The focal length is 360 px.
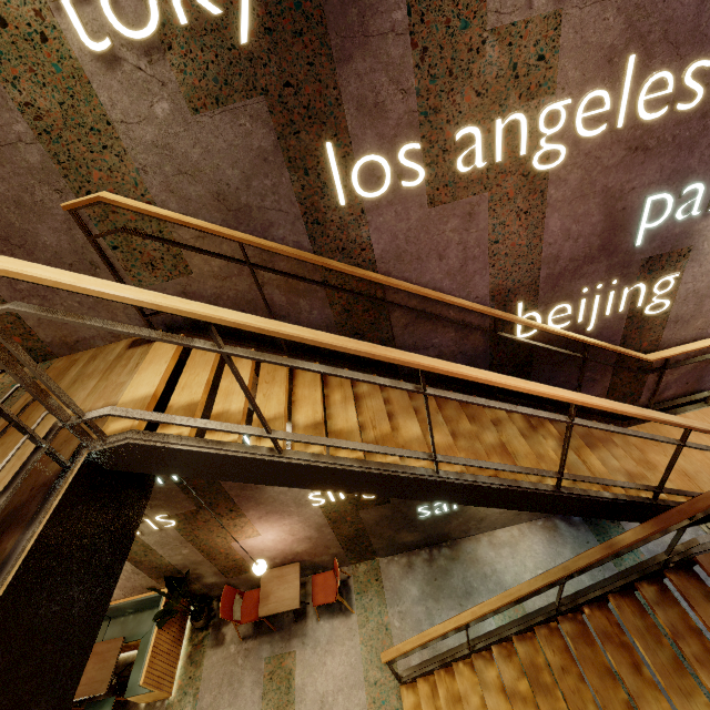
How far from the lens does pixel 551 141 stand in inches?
107

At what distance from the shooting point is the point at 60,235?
266 cm

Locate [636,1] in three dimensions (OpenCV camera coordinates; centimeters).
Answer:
(182, -229, 230)

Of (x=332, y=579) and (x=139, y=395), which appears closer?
(x=139, y=395)

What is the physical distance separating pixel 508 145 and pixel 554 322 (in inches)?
73.0

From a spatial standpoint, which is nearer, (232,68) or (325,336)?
(325,336)

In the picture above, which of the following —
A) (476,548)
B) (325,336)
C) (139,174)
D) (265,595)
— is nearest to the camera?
(325,336)

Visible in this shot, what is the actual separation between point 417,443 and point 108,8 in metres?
3.46

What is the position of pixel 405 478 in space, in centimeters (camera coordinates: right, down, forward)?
(37, 91, 260)

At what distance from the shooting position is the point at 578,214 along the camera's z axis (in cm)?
308

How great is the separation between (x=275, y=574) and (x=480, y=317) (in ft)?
16.6

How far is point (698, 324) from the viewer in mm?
3990

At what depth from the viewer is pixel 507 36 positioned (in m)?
2.32

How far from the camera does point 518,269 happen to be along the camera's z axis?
3307 millimetres

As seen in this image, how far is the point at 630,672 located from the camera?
11.0 ft

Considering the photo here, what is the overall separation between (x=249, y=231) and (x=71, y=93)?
1281mm

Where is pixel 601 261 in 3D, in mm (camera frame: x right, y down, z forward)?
(2344, -890, 3371)

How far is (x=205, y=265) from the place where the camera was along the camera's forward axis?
293 cm

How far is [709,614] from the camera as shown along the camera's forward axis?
10.4 feet

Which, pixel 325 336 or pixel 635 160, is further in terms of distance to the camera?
pixel 635 160

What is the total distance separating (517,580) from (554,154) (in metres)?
5.82

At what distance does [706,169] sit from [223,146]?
12.8 ft

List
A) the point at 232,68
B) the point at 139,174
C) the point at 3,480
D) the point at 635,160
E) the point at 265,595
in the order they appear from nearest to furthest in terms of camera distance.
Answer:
the point at 3,480, the point at 232,68, the point at 139,174, the point at 635,160, the point at 265,595
